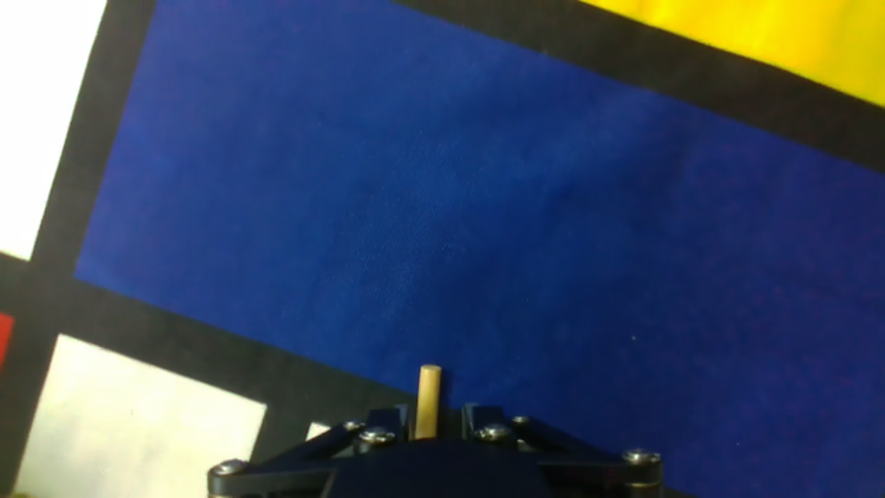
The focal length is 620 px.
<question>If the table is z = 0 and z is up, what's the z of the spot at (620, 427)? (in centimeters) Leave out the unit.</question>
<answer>0.0</answer>
